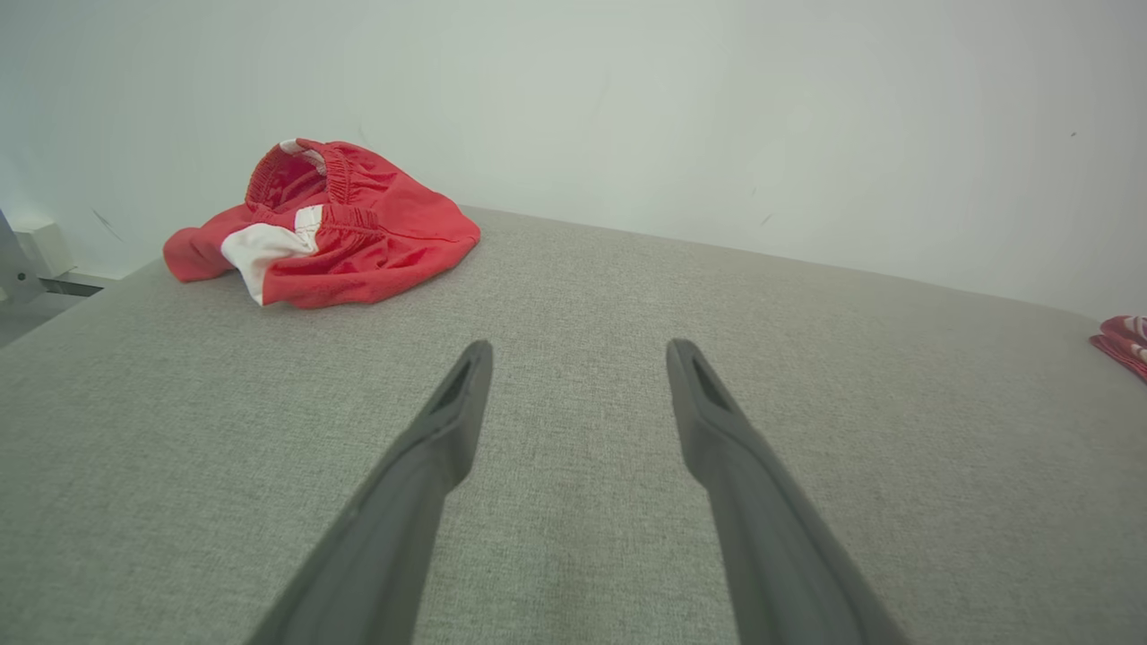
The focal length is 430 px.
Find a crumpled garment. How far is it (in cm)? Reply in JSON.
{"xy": [349, 237], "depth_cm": 28.0}
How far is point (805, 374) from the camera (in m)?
0.278
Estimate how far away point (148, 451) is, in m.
0.183
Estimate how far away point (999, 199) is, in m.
0.598
